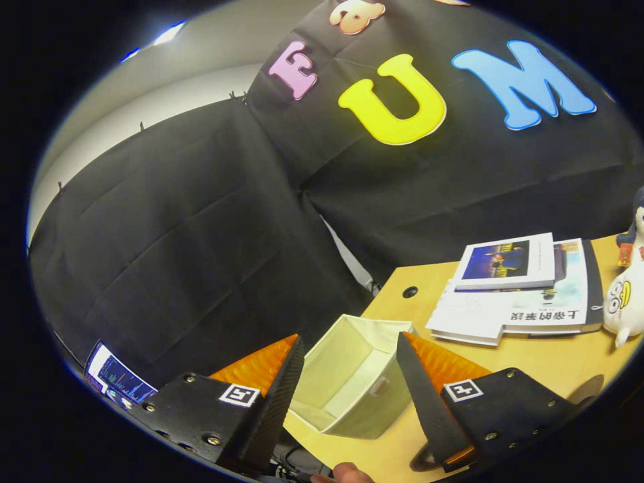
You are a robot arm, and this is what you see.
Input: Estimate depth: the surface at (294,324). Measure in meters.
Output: 0.993
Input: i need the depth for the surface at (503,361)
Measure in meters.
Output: 0.239
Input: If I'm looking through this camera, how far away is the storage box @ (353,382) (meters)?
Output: 0.429
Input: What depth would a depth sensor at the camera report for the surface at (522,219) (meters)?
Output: 0.430
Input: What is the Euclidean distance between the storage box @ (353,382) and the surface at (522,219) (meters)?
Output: 0.693
